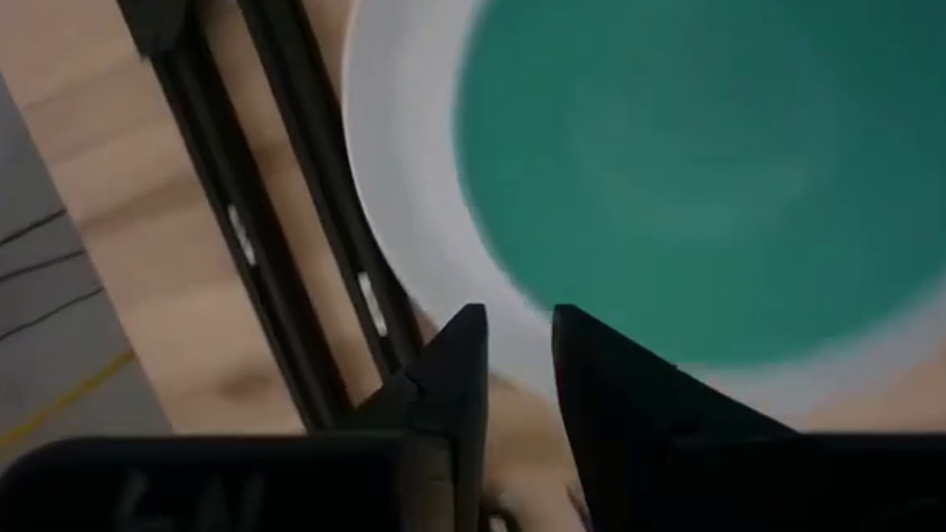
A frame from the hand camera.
My hand camera: how far up or down to the bowl located at 716,126 from my aim, in centimeters?
=> 3.0 cm up
Going 30 cm along the direction the fingers point: short of the black rail located at 330,191 still?
=> no
After going 8 cm forward, am I still short of the bowl located at 716,126?
=> yes
Estimate how far the black rail located at 330,191 sits to the left or right of the gripper tips. I need it in centimeters.
=> 7.7 cm to the left
